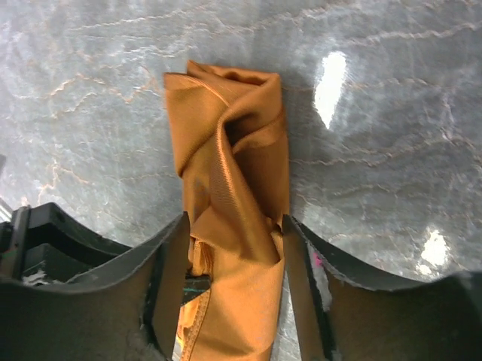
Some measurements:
How far apart are the jaw tips and the cloth at pixel (x=227, y=113)? Tell me briefly.
The distance from the fingertips to the cloth at pixel (x=227, y=113) is 5.4 cm.

